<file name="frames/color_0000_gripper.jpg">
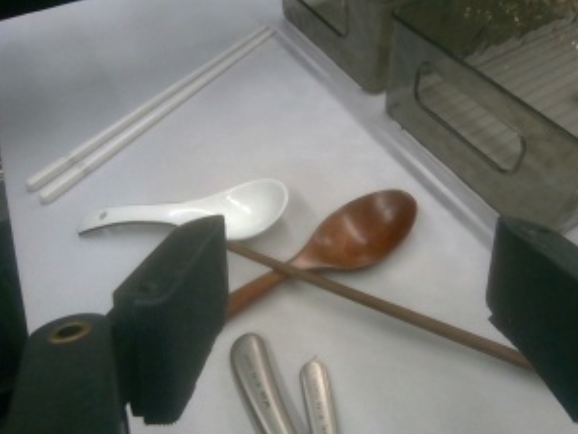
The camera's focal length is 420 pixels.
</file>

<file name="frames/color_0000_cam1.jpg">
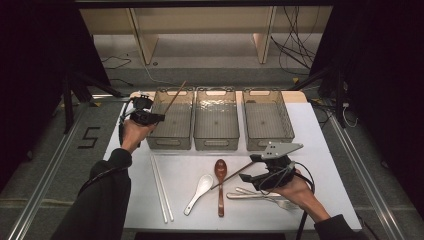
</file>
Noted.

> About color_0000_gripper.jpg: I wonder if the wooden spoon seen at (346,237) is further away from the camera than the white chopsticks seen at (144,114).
no
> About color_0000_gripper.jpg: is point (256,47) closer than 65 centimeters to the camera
yes
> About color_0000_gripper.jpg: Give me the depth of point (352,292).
Somewhere near 21.4 centimeters.
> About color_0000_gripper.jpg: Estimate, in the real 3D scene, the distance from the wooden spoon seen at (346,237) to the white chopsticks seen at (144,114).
Somewhere around 20.1 centimeters.
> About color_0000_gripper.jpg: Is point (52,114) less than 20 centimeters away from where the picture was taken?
no
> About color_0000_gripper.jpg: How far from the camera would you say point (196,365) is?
About 7.9 centimeters from the camera.
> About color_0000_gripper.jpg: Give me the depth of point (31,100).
The camera is 35.7 centimeters from point (31,100).
